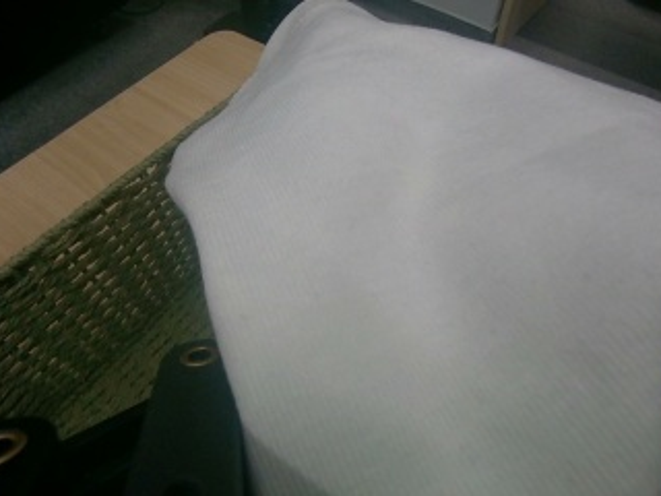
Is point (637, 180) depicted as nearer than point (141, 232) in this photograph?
Yes

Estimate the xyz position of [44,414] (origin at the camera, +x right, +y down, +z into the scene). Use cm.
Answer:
(-18.0, 10.5, 29.7)

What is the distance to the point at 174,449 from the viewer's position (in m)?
0.063

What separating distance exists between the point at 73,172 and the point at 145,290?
18.4 centimetres

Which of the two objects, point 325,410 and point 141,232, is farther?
point 141,232

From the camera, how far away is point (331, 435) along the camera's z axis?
60 millimetres

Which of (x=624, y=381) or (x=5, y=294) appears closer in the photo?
(x=624, y=381)

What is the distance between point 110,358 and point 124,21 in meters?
1.625

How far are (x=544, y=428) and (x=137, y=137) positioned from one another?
467 millimetres

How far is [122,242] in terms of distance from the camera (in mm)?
280

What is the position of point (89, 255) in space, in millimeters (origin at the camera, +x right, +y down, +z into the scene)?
(-135, 4, 263)

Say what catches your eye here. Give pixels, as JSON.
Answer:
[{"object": "cloth", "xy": [445, 269]}]

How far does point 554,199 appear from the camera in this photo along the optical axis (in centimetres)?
6.2

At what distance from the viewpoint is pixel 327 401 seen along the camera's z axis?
0.200 ft

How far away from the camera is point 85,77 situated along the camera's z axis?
144.6 centimetres

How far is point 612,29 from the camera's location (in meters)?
1.492

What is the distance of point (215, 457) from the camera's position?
0.202 feet
